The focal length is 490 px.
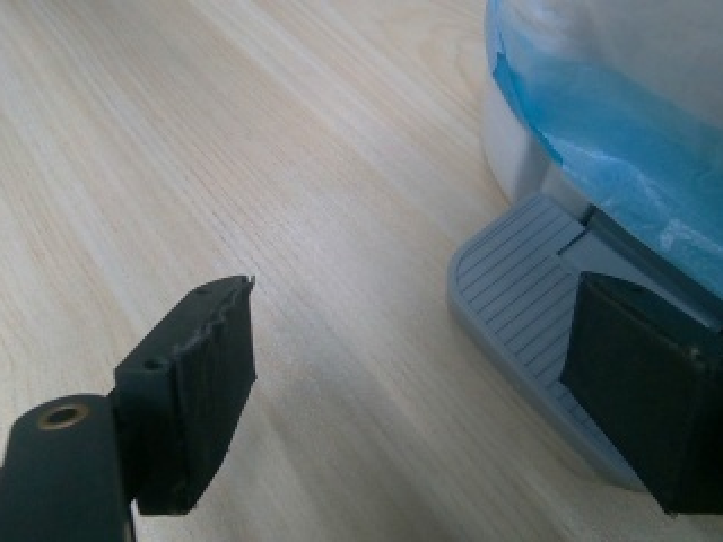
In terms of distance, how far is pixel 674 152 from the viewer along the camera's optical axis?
0.086 m

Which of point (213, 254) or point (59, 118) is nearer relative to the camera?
point (213, 254)

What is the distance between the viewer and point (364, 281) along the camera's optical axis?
133mm

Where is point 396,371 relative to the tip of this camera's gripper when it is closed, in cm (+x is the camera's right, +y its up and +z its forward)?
(-0.1, -1.8, 0.8)

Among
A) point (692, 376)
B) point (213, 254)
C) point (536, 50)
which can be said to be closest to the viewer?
point (692, 376)

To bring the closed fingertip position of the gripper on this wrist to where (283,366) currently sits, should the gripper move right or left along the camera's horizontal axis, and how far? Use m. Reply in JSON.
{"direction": "left", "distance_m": 0.029}

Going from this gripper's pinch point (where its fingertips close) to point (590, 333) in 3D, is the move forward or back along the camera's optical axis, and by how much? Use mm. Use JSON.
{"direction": "back", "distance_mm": 29}

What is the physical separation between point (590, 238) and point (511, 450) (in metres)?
0.054

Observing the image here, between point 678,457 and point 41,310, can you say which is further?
point 41,310

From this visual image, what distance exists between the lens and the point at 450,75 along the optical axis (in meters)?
0.179

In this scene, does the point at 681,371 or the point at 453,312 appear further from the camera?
the point at 453,312

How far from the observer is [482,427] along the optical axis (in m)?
0.113

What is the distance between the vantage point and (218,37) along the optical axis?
0.626ft

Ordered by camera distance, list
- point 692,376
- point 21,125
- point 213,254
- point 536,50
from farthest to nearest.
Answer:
point 21,125, point 213,254, point 536,50, point 692,376

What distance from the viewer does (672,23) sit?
71mm

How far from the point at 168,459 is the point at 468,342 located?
79mm

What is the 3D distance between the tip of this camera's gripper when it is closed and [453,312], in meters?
0.022

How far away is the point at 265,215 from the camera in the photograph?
0.145 m

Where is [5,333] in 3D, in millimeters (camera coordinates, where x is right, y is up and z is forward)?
(-91, -16, 125)

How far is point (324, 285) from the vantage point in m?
0.133

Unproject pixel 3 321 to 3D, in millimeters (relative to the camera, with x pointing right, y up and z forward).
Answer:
(-92, -13, 126)

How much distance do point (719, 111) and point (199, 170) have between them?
0.133 meters

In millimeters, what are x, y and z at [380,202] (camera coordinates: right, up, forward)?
(6, 21, 148)

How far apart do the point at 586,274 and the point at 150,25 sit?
192mm

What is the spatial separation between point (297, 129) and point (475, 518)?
125 millimetres

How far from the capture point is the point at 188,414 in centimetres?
6.7
